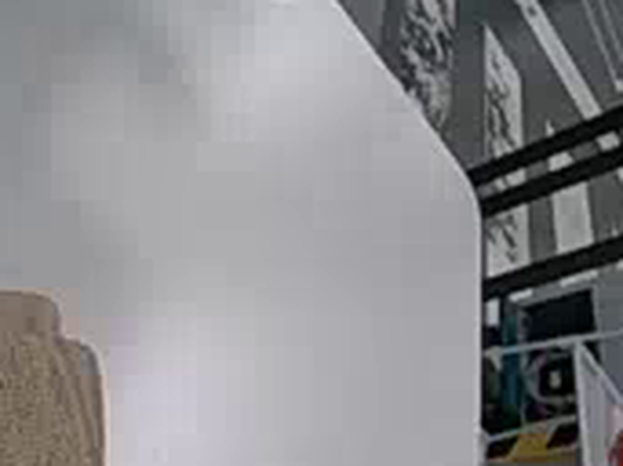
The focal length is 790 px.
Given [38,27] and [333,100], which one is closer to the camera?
[38,27]

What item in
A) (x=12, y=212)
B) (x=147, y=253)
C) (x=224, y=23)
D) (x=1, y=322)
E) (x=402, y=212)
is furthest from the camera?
(x=402, y=212)

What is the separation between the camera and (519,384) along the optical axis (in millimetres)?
2568

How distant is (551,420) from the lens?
2.42m

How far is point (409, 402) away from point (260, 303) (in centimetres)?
14.8

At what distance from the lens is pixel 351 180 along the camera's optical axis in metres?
0.56

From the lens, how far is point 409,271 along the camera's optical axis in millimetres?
586

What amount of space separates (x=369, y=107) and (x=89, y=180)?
31.7cm

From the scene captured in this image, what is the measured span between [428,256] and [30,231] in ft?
1.21

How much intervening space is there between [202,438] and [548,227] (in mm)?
3944

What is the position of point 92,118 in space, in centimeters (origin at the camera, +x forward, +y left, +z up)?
(36.3, 10.2, 5.4)

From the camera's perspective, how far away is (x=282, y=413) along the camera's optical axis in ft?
1.32

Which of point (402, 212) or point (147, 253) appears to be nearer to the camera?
point (147, 253)

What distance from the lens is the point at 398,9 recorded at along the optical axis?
3357 mm

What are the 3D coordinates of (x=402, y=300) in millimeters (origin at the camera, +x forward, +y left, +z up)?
(559, -59, -47)

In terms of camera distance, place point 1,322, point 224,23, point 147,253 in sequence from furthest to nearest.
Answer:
1. point 224,23
2. point 147,253
3. point 1,322

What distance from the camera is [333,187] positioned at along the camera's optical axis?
0.53m

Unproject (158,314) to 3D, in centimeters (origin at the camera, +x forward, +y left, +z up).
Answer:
(35.3, 7.0, -3.7)

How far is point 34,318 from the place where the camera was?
25.6 centimetres

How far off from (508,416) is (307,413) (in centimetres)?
223.0

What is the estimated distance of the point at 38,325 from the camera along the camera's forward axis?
25.7 centimetres

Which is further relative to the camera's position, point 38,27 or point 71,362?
point 38,27

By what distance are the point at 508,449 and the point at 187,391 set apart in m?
2.24
